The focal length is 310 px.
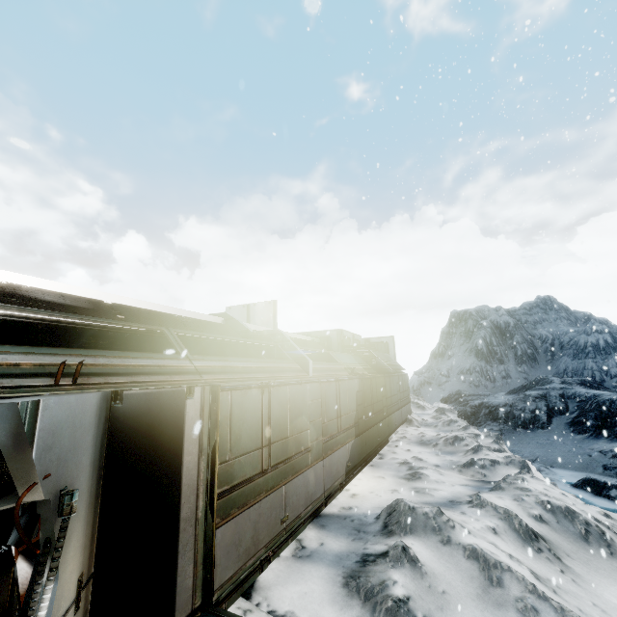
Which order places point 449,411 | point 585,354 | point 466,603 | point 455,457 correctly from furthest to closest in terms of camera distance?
1. point 585,354
2. point 449,411
3. point 455,457
4. point 466,603

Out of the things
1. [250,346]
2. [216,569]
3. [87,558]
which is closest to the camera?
[87,558]

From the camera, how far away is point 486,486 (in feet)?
28.0

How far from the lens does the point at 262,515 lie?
4.98m

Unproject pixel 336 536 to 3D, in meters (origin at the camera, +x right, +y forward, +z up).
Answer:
(0.54, 5.88, -4.34)

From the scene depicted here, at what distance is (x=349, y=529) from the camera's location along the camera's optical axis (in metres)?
6.09

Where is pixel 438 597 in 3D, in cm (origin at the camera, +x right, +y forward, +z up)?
(181, 430, -403)

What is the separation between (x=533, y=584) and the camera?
438 cm

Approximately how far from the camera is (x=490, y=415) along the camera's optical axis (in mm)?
18297

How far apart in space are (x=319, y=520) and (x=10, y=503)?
598cm

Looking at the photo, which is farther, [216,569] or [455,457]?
[455,457]

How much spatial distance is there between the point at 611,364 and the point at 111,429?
35756mm

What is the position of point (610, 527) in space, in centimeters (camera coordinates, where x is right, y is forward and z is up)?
(661, 675, -480)

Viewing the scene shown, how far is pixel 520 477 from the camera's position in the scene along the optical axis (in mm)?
8750

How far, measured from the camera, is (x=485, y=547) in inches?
205

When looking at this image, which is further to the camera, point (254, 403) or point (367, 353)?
point (367, 353)

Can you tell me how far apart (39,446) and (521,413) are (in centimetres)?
2124

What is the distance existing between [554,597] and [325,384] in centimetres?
513

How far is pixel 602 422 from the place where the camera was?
47.0ft

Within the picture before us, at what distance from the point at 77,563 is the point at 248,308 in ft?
51.6

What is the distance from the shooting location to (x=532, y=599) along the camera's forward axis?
13.8ft

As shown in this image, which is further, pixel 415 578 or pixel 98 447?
pixel 415 578

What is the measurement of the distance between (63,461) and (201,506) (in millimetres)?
2425
